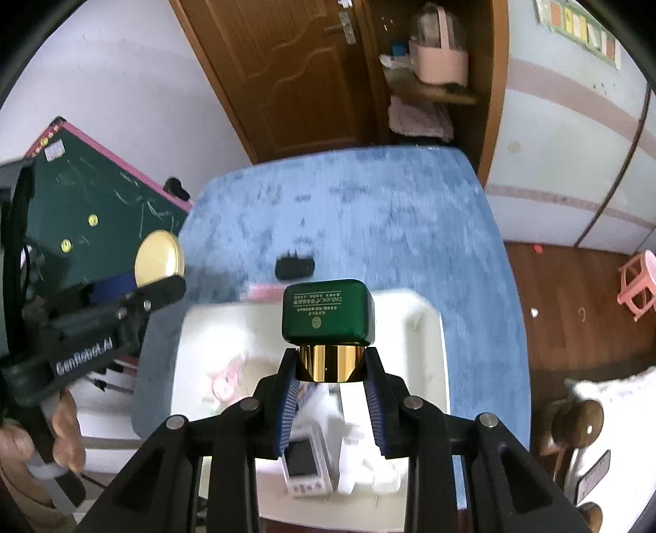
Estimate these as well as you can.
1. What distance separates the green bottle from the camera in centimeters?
9.2 centimeters
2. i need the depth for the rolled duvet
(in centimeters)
no rolled duvet in view
